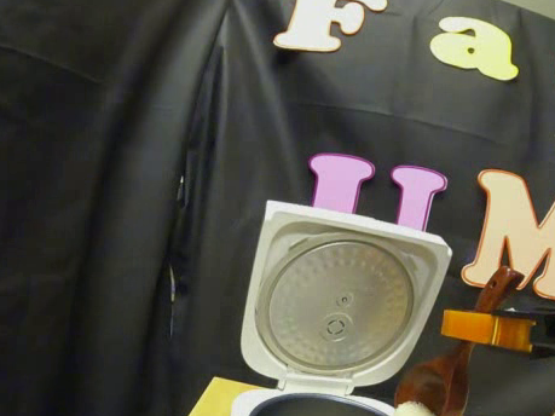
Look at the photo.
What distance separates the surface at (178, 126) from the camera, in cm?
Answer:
81.0
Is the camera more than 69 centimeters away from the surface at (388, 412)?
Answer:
No.
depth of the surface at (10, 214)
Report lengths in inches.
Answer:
17.8
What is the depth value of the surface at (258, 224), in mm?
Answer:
880
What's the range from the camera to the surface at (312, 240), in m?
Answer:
0.417
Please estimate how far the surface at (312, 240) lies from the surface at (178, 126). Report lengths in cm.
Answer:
52.6
